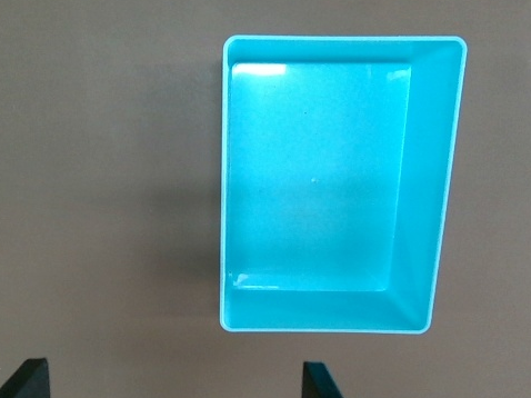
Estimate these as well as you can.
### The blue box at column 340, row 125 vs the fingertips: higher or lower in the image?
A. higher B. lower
A.

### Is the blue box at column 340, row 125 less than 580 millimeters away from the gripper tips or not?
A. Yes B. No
A.

